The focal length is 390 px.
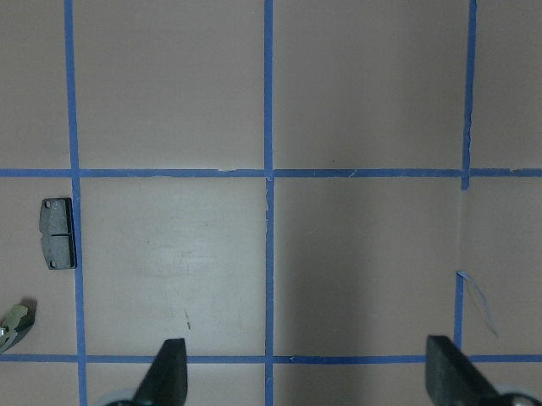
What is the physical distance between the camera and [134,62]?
18.68 inches

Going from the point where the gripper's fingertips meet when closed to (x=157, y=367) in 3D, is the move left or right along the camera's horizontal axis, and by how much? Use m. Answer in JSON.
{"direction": "left", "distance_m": 0.049}

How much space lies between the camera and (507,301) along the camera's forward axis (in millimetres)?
499

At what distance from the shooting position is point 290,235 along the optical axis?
492 millimetres

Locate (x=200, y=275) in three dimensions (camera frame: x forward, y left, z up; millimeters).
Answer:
(497, 92, -90)

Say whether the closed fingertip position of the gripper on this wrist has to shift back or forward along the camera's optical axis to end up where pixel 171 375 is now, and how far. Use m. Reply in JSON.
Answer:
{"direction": "back", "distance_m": 0.035}

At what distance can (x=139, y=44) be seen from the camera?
47.3cm

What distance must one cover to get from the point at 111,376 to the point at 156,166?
0.919 feet

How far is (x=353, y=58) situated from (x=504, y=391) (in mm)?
468

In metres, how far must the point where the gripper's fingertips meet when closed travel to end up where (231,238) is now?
0.339

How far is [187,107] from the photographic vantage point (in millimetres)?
479

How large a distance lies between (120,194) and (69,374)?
0.246m

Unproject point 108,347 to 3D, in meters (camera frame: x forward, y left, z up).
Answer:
(0.505, 0.212, -0.184)

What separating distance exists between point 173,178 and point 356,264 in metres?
0.253

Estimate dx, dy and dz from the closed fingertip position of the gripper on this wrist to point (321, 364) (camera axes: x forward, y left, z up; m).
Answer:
(0.346, -0.050, -0.148)

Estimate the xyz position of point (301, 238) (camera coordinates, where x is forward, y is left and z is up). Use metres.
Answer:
(0.492, -0.036, -0.042)

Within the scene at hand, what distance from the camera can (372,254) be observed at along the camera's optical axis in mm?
494

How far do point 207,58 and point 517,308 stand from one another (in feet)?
1.639

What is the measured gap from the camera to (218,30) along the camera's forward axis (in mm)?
471

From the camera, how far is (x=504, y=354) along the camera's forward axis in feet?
1.656

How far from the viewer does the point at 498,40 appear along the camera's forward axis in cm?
47.1

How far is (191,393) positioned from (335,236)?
0.277 metres
